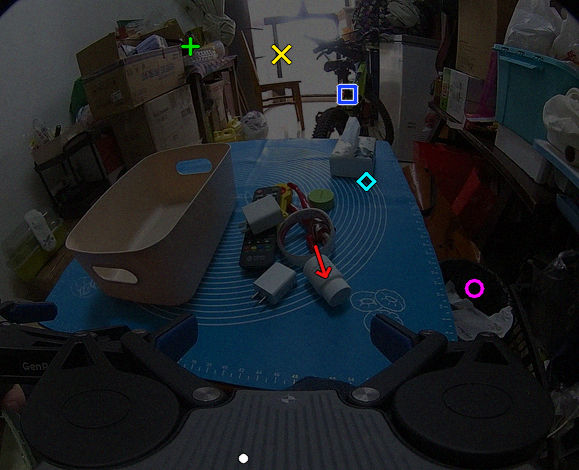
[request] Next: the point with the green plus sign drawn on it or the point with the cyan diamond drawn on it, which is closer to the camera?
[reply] The point with the cyan diamond drawn on it
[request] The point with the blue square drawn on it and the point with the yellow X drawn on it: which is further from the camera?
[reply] The point with the yellow X drawn on it
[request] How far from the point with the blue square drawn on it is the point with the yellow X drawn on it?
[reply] About 233 cm
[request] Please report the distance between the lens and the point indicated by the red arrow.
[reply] About 32 cm
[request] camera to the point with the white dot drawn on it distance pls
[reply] About 4 cm
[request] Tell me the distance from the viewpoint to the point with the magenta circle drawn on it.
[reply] About 59 cm
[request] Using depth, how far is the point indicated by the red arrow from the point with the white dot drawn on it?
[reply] About 29 cm
